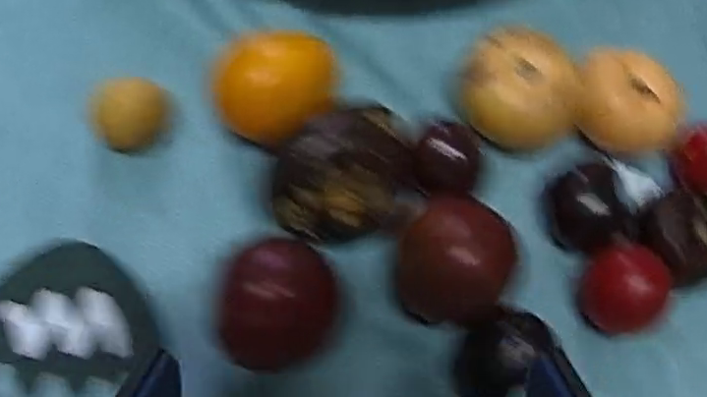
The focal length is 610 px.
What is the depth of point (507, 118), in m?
0.200
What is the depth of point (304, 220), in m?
0.185
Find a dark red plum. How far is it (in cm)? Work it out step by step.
Position in the image: (276, 301)
Opposite edges: (273, 373), (284, 238)
Apparent size = √((284 - 273)² + (373 - 238)²) = 135 px
Physical size ≈ 3.9 cm
Depth = focal length × physical size / apparent size = 610 × 3.9 / 135 = 17.6 cm
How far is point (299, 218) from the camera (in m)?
0.185
